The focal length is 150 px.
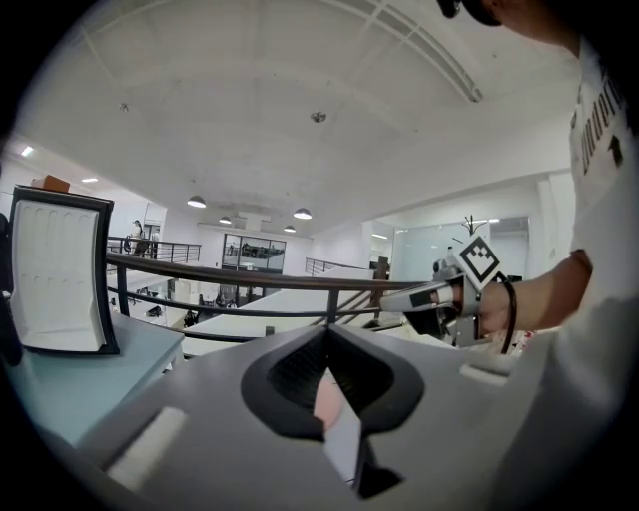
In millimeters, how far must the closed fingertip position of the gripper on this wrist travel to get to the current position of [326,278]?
811

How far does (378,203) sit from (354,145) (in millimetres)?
1351

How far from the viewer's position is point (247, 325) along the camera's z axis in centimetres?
203.4

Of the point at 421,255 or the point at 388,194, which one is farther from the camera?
the point at 421,255

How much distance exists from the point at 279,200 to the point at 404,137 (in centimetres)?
442.9

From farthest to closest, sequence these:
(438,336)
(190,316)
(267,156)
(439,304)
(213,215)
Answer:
(213,215) > (190,316) > (267,156) > (438,336) > (439,304)

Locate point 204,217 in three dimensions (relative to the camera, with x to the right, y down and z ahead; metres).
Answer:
(-4.917, -1.522, 5.213)

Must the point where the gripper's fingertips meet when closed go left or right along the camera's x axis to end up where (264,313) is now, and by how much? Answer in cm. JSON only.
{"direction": "left", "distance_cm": 34.5}

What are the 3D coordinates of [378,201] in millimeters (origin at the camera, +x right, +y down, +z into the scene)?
(1129, -1054, 2814)

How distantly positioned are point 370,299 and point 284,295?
65.89 inches

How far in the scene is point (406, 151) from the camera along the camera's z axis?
84.13 inches

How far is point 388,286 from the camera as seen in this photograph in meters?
1.078

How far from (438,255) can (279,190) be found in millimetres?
5096

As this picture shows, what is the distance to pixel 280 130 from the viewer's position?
8.055ft

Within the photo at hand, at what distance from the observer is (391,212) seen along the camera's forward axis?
2589 millimetres

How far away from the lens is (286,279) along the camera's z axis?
815 millimetres

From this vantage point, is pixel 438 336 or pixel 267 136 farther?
pixel 267 136

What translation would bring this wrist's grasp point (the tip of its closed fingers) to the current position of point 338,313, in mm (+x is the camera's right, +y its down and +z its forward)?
(102, 352, 851)

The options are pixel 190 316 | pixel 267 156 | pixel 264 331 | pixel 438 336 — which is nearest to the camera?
pixel 438 336

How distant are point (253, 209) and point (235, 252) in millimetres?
2019

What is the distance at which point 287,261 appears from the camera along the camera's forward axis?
256.89 inches

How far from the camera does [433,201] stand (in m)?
1.835

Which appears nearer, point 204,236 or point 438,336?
point 438,336

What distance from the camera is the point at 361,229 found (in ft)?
12.743

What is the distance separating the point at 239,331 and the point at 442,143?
410.4cm

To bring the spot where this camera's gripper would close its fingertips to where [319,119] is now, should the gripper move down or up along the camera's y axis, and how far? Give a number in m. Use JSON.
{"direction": "up", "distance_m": 1.752}

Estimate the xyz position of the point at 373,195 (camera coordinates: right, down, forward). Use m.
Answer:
(1.088, -1.241, 2.971)
